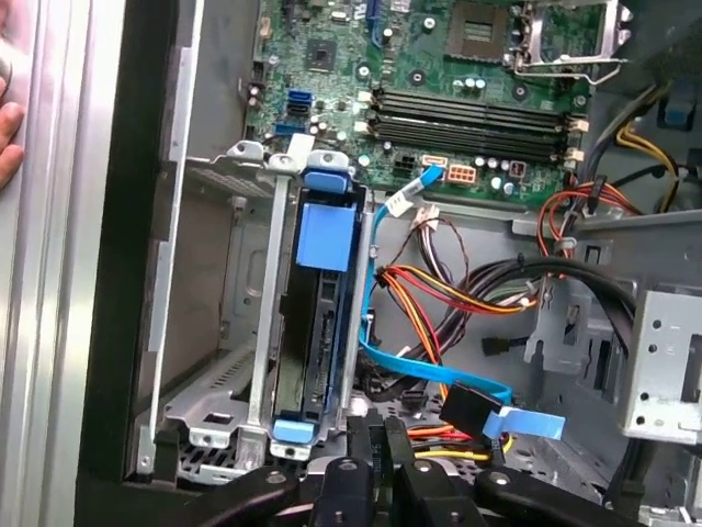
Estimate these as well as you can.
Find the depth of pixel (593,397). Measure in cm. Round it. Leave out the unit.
26

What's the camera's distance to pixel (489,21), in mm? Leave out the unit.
313

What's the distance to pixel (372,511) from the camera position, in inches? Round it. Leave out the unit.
4

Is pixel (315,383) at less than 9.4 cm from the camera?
no

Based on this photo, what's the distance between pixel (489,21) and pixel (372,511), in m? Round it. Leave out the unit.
0.33

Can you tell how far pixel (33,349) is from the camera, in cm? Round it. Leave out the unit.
35

